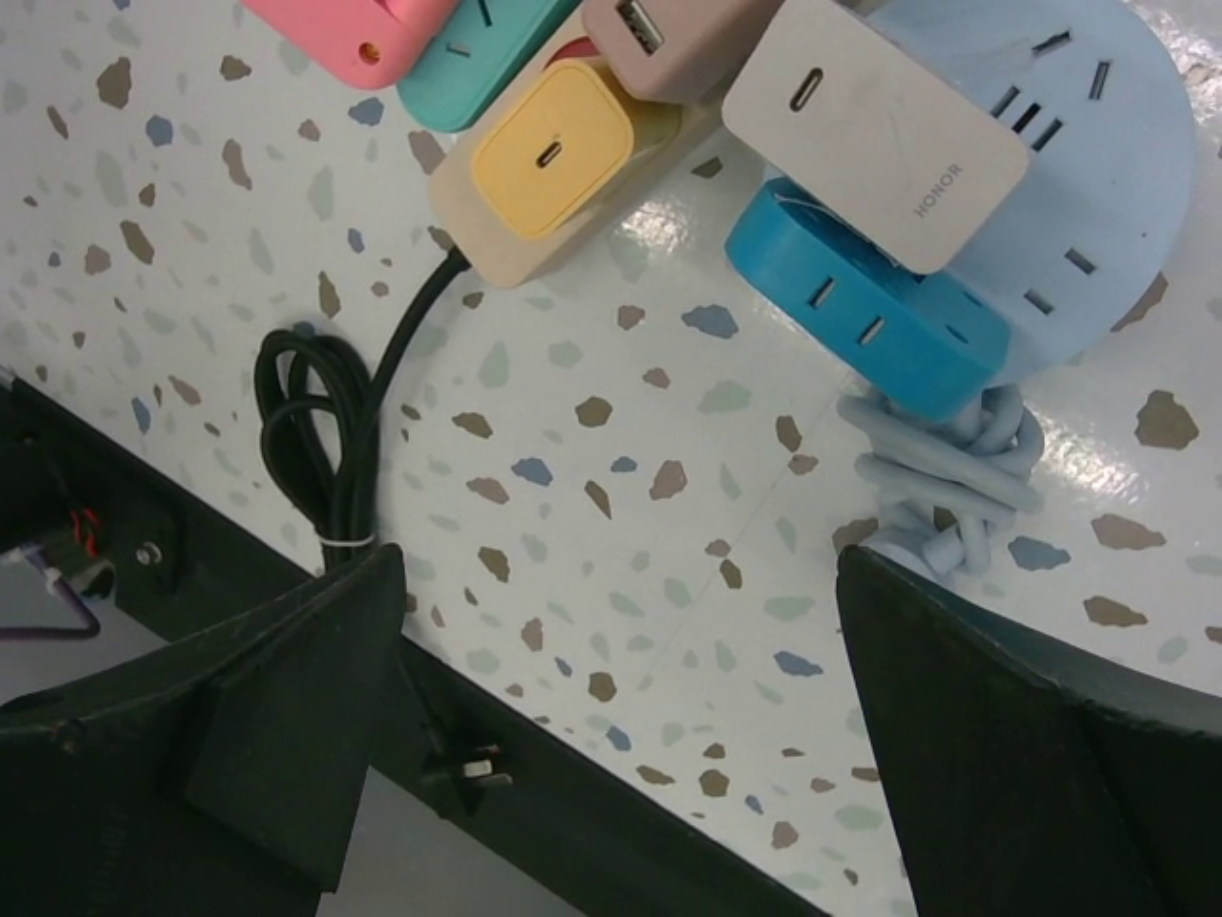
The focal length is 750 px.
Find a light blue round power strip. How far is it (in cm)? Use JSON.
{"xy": [1089, 134], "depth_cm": 17.2}
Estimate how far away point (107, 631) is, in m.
0.487
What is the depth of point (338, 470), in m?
0.332
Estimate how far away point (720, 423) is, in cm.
27.4
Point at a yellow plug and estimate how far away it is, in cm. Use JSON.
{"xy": [554, 149], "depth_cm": 17.9}
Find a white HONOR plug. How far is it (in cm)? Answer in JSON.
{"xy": [879, 125], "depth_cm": 13.9}
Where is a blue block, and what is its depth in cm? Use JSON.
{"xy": [860, 306], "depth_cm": 15.1}
